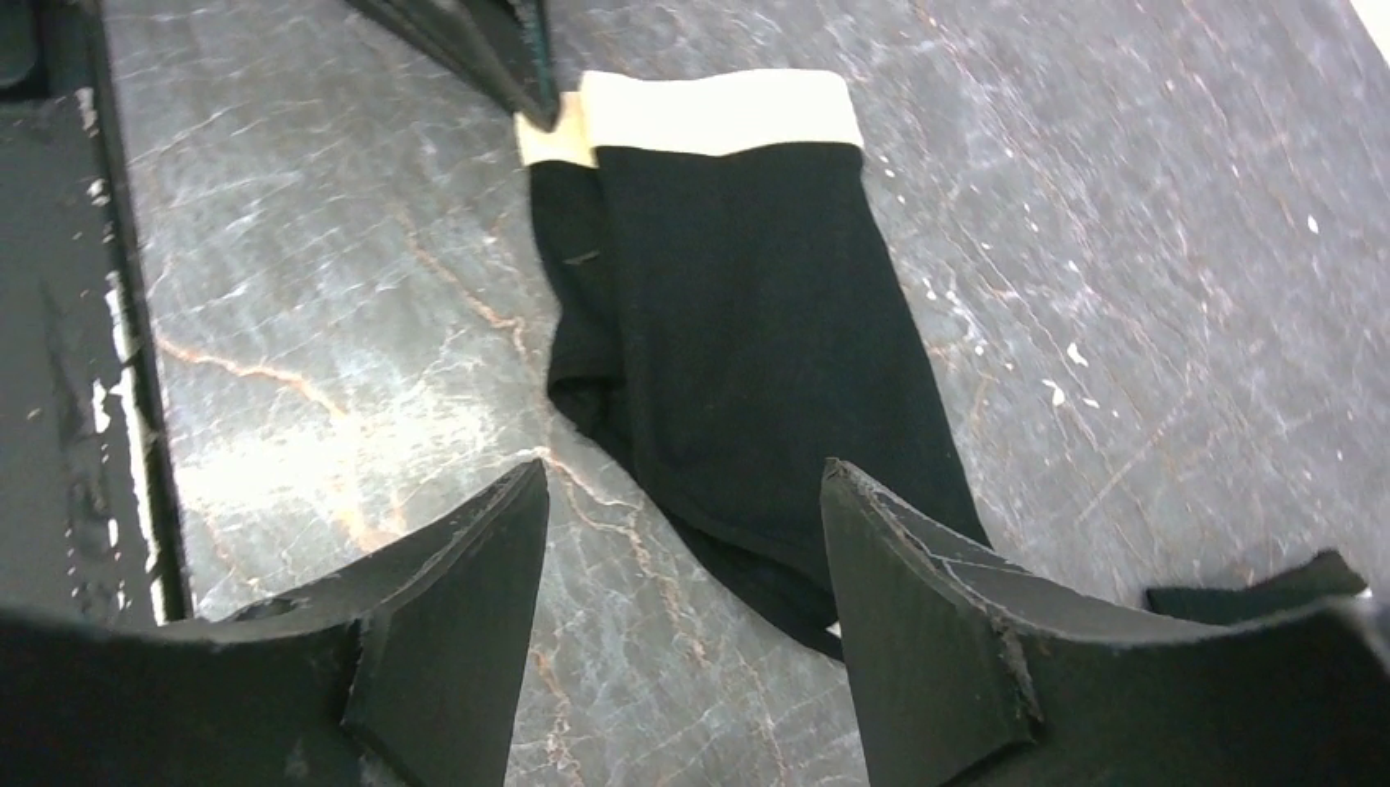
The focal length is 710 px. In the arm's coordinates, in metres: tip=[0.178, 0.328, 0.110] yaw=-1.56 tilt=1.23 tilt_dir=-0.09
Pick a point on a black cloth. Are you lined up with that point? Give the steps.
Black cloth: pixel (740, 368)
Spot straight below the gripper: (605, 537)
Offset right in the image: about 0.044 m
Offset up in the image: about 0.061 m
Image right, in the arm's axes = (cos(yaw), sin(yaw)) = (cos(-1.56), sin(-1.56)) = (0.011, -1.000)
Image up, in the arm's axes = (-sin(yaw), cos(yaw)) = (1.000, 0.011)
Move = offset right * image right + offset up * image up = 0.044 * (0.011, -1.000) + 0.061 * (1.000, 0.011) = (0.061, -0.043) m
New position = tip + move = (0.178, 0.328) + (0.061, -0.043) = (0.239, 0.285) m
Distance to move = sqrt(0.061^2 + (-0.043)^2) = 0.075 m
Lined up (within 0.02 m)? 0.075 >= 0.02, so no
